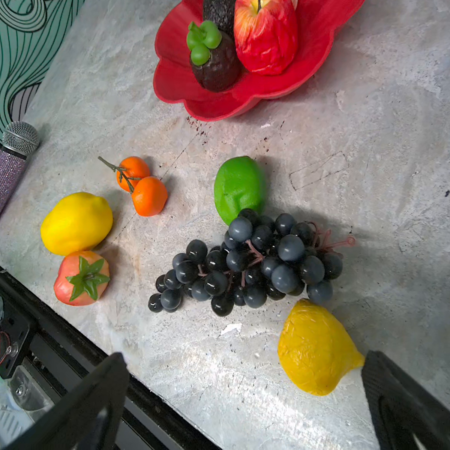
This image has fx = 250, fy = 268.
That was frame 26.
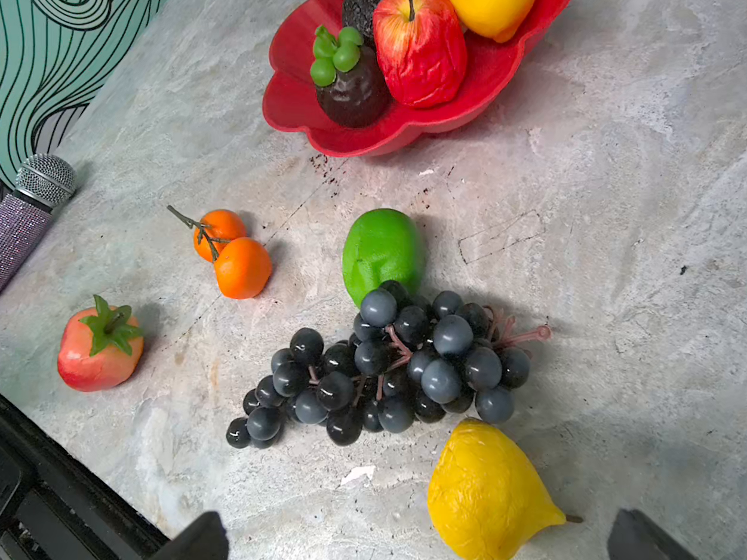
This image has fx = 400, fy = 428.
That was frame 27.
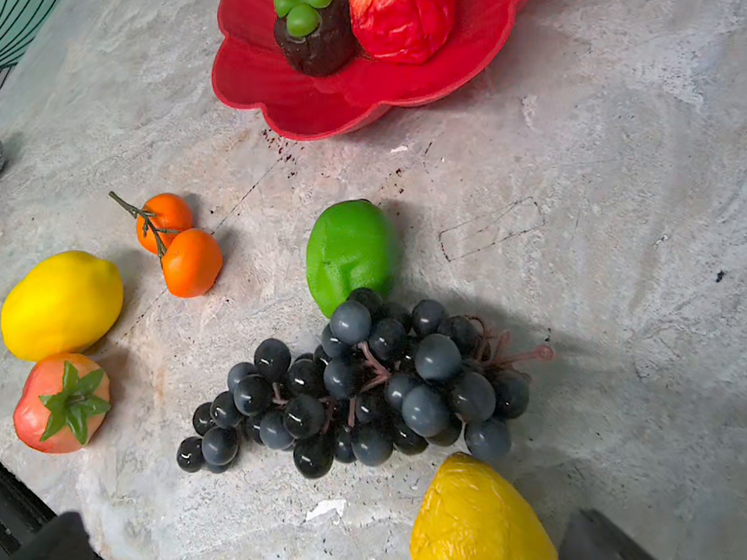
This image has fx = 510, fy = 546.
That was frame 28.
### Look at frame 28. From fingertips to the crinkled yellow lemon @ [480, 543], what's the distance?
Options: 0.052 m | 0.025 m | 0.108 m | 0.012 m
0.108 m

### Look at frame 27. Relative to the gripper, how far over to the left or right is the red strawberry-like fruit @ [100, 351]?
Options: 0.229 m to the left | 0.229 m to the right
0.229 m to the left

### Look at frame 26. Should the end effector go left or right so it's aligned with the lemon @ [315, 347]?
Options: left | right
right

